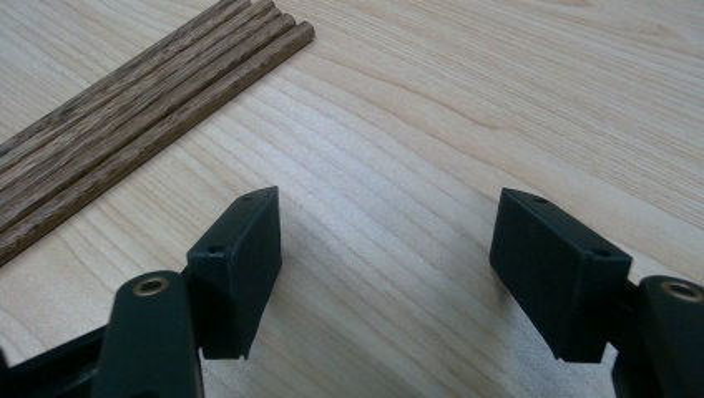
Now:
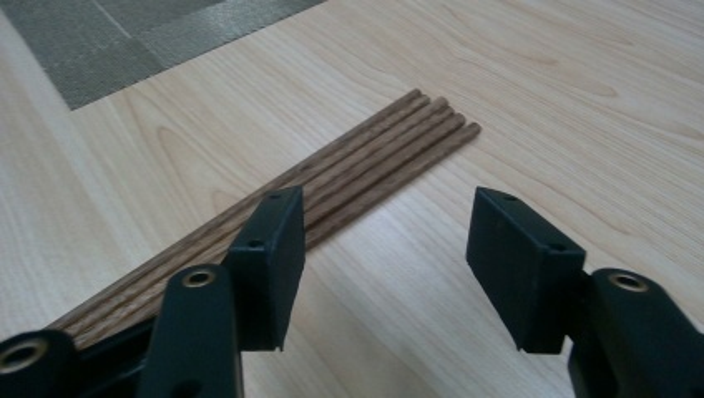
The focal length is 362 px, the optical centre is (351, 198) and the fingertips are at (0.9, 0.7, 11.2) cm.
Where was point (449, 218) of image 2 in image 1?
[268, 147]
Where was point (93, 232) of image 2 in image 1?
out of view
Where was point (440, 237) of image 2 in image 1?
[254, 173]
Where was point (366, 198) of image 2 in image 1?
[146, 137]
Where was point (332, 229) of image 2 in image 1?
[95, 186]
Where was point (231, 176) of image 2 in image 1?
out of view
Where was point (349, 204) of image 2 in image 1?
[122, 149]
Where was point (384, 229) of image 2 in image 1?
[176, 175]
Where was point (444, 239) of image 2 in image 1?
[259, 175]
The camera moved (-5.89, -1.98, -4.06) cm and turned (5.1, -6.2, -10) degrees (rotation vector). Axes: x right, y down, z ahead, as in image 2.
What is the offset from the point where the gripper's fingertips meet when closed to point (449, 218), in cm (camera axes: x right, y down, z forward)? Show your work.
In image 1: (268, 147)
Lens distortion: small
Without the rotation = (268, 147) rotated by (-5.1, 6.2, 10) degrees = (316, 170)
Disparity in x = 316 - 449 = -133 px
Pixels from centre = 316 - 351 = -35 px
Depth = (focal length * move right - pixels from centre * move ahead) / disparity = (362 * (-5.89) - (-35) * (-4.06)) / (-133) = (-2132.18 - 142.1) / (-133) = -2274.28 / (-133) = 17.1 cm
Right of the camera = (x - centre x) * depth / focal length = (449 - 351) * 17.1 / 362 = 4.6 cm
Down from the camera = (y - centre y) * depth / focal length = (218 - 198) * 17.1 / 362 = 0.9 cm
Offset = (right, down, depth) - fingertips = (4.6, 0.9, 17.1) - (0.9, 0.7, 11.2) = (3.7, 0.2, 5.9) cm
Would the fingertips close on that exact spot? no
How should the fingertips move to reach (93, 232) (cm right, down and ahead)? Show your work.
In image 1: out of view, so can't triangulate
Estimated depth ~ 16.2 cm
Right of the camera = (x - centre x) * depth / focal length = (93 - 351) * 16.2 / 362 = -11.5 cm
Down from the camera = (y - centre y) * depth / focal length = (232 - 198) * 16.2 / 362 = 1.5 cm
Offset = (right, down, depth) - fingertips = (-11.5, 1.5, 16.2) - (0.9, 0.7, 11.2) = (-12.4, 0.8, 5.0) cm
Would the fingertips close on that exact spot? no
